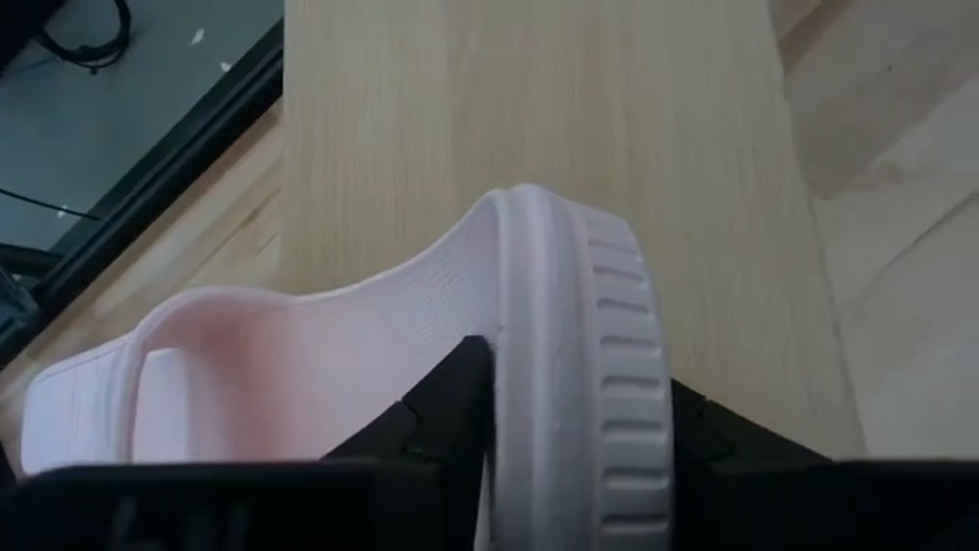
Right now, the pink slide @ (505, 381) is 1.2 in from the gripper tips.
